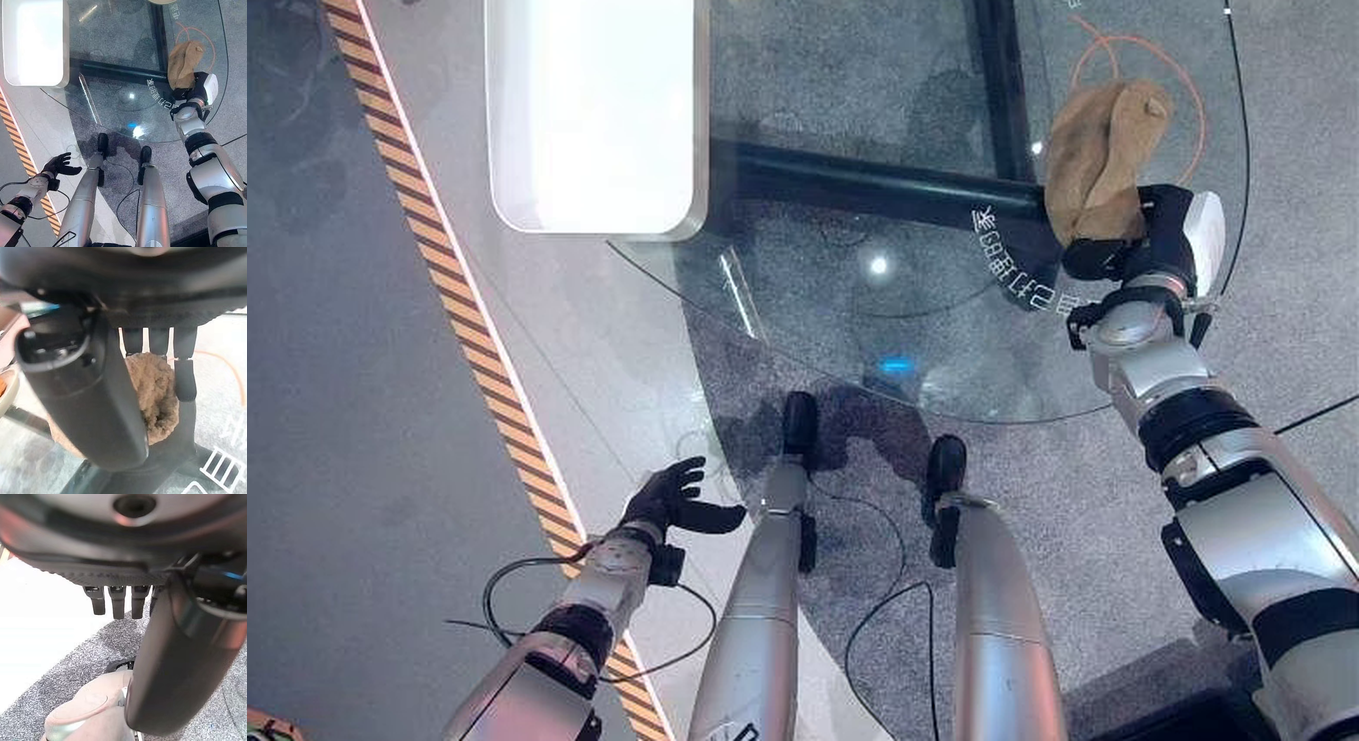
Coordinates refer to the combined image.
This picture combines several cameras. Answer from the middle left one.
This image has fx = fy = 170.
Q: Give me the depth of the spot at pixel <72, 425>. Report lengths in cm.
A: 7.1
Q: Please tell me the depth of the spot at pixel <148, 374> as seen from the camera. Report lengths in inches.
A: 4.1
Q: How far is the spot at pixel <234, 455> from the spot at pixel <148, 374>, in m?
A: 0.094
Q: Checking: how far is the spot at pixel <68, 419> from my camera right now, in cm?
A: 6.9
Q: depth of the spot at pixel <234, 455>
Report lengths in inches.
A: 4.6
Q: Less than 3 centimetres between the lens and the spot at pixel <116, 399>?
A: nope
